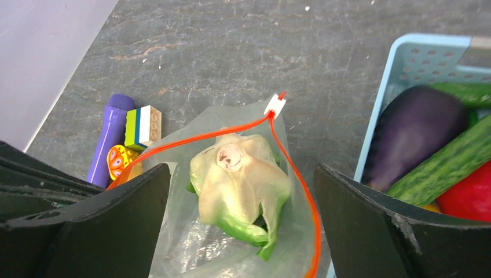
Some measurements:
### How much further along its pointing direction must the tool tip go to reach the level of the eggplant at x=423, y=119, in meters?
0.086 m

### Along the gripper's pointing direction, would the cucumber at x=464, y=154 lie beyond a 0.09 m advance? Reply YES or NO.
NO

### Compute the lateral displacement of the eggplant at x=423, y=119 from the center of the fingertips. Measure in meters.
right by 0.176 m

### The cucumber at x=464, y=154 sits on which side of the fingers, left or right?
right

